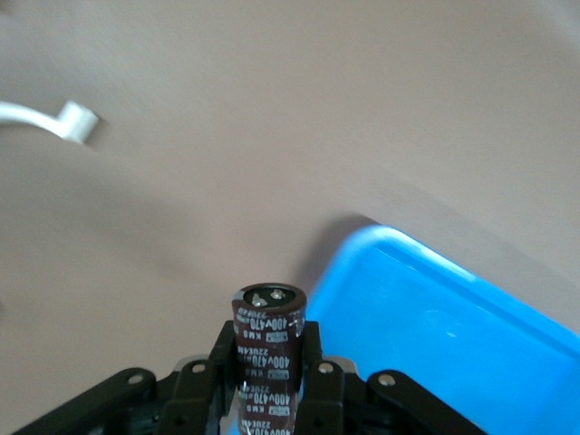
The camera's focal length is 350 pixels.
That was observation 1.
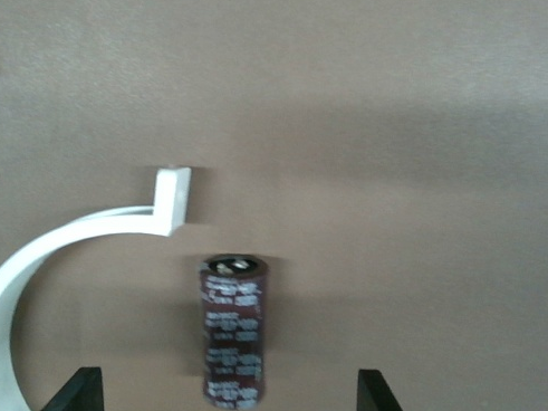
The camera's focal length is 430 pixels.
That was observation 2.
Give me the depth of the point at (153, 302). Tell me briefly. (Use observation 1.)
About 30.3cm from the camera.
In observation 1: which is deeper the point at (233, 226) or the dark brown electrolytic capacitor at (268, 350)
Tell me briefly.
The point at (233, 226) is further away.
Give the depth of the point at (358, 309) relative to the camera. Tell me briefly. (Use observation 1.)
About 32.2cm from the camera.
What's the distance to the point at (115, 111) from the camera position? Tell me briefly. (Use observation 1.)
Close to 27.2cm.
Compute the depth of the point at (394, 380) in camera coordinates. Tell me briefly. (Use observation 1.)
Close to 10.8cm.
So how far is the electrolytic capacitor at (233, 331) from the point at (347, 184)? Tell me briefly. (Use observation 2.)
roughly 7.8cm
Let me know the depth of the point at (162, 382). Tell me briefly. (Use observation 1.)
Depth: 11.8cm.
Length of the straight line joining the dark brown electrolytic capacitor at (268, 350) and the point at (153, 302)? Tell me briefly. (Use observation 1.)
Close to 20.8cm.
